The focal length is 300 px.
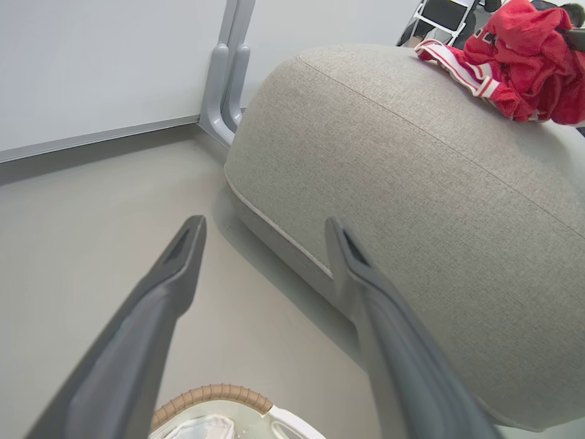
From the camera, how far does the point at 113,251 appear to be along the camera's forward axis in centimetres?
42.8

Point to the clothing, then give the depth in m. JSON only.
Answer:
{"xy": [531, 67], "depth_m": 0.351}

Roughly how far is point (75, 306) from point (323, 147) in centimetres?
37.5

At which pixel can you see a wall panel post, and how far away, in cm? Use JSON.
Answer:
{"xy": [226, 67], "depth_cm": 60.4}

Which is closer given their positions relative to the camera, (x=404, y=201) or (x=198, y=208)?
(x=404, y=201)

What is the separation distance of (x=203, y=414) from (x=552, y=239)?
35.3 centimetres

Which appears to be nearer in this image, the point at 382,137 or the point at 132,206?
the point at 382,137

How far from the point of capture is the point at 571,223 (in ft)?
0.984

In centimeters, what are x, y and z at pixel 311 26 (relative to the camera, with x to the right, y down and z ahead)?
(5.2, -50.4, 76.1)

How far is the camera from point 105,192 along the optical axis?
0.493m

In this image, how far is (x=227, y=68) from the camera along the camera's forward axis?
62.7 cm

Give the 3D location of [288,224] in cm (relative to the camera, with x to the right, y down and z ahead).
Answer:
(-0.6, 0.7, 42.8)

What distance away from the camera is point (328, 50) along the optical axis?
1.308 feet

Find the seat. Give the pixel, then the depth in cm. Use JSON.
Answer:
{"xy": [415, 201], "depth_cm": 33.1}

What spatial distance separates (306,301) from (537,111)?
1.339ft

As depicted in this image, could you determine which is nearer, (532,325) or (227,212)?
(532,325)

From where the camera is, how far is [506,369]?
13.54 inches

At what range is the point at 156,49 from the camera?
1.531ft

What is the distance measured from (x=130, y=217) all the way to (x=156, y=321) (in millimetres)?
483

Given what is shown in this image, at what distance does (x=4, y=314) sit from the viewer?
0.311 m
